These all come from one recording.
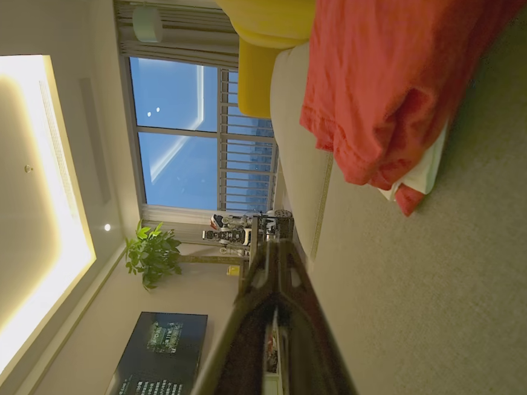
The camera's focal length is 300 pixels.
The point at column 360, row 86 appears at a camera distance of 17 centimetres.
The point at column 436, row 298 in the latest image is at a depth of 18 centimetres.
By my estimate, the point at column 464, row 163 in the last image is 16 centimetres from the camera.
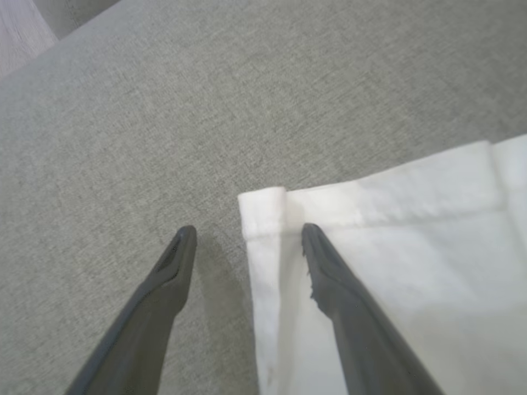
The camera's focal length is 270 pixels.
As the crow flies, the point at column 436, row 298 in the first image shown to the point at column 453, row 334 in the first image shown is 2 centimetres.
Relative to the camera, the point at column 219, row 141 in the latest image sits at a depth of 12 centimetres.
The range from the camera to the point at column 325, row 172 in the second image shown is 11 centimetres.
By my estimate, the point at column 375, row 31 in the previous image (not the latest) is 15 centimetres from the camera.
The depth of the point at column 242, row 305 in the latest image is 11 centimetres.
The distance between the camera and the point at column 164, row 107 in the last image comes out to 13 centimetres.
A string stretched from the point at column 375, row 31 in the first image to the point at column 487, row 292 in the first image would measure 14 centimetres.
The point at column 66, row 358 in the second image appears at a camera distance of 11 centimetres.
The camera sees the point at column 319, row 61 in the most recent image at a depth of 12 centimetres.
